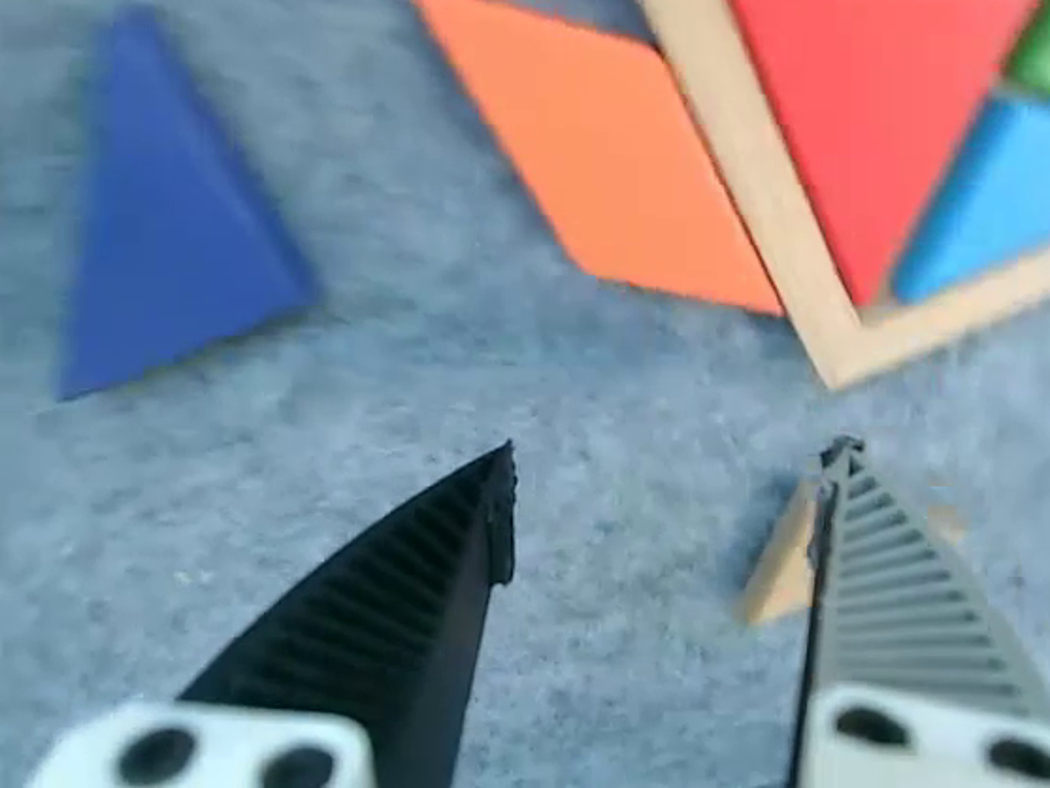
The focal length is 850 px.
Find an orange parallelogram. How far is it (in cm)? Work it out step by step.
Position in the image: (585, 108)
Edge pixels: (529, 188), (680, 95)
Apparent span = √((680 - 529)² + (188 - 95)²) = 177 px
Physical span ≈ 2.5 cm
Distance from the camera = focal length × physical span / apparent span = 850 × 2.5 / 177 = 12.0 cm
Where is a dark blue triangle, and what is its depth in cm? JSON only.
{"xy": [191, 261], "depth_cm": 12.4}
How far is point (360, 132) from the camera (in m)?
0.124
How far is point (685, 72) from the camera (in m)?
0.115
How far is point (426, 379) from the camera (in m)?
0.147
